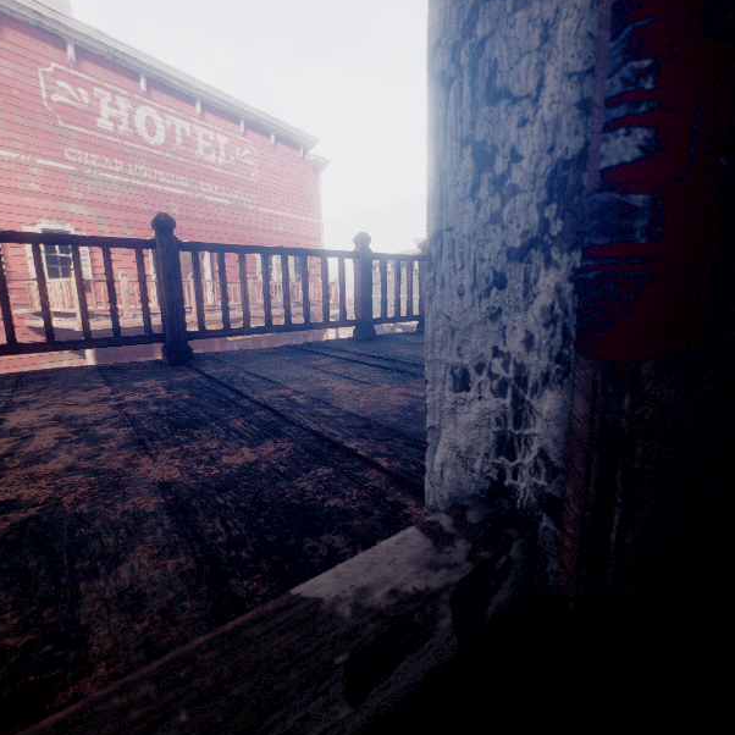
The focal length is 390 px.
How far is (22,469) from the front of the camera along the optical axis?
1204 mm

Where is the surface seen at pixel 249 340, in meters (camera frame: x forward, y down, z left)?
(17.24, -1.23, 5.17)

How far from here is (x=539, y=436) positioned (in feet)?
1.69

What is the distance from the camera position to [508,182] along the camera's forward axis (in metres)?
0.50

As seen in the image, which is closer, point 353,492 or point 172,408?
point 353,492

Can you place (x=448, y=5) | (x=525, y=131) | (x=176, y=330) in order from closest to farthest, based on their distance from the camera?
1. (x=525, y=131)
2. (x=448, y=5)
3. (x=176, y=330)

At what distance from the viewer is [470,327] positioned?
0.58 m

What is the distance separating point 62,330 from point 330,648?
14.2 metres

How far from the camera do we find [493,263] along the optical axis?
534 millimetres

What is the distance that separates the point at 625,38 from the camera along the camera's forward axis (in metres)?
0.30

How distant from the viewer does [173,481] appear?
113 cm

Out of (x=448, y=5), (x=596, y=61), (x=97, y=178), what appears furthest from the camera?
(x=97, y=178)

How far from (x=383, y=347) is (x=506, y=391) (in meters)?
3.09

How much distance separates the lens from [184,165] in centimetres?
1403

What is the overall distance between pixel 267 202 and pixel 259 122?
3125mm

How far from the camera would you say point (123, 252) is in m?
12.6

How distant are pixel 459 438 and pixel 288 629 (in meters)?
0.36

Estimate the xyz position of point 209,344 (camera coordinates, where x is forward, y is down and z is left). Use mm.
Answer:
(15558, -916, 6262)

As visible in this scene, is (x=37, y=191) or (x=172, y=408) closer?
(x=172, y=408)

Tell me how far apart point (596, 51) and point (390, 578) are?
60 centimetres

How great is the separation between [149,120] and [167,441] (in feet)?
51.3

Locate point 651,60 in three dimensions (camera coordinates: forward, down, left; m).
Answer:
(0.30, -0.24, -0.22)

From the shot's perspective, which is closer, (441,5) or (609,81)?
(609,81)
